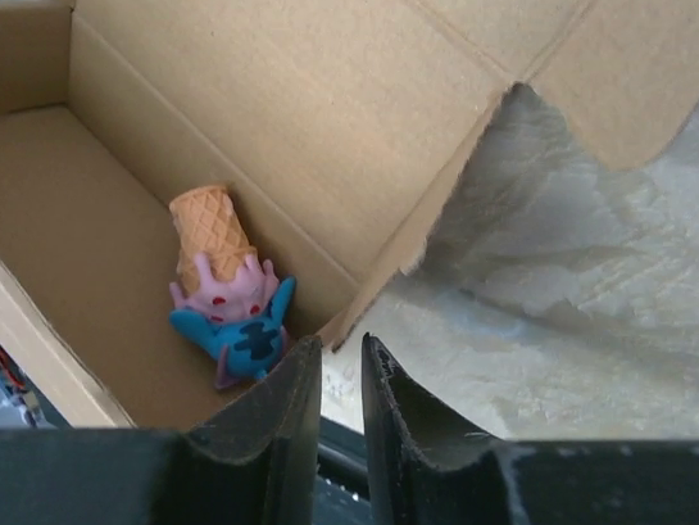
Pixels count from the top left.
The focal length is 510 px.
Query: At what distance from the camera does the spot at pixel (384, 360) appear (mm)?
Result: 116 mm from the camera.
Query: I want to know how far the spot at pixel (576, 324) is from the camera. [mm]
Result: Somewhere near 149 mm.
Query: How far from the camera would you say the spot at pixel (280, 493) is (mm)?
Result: The spot at pixel (280, 493) sits about 56 mm away.
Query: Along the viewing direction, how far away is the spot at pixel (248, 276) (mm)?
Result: Depth: 185 mm.
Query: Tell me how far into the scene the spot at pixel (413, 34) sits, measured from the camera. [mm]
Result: Depth: 142 mm.
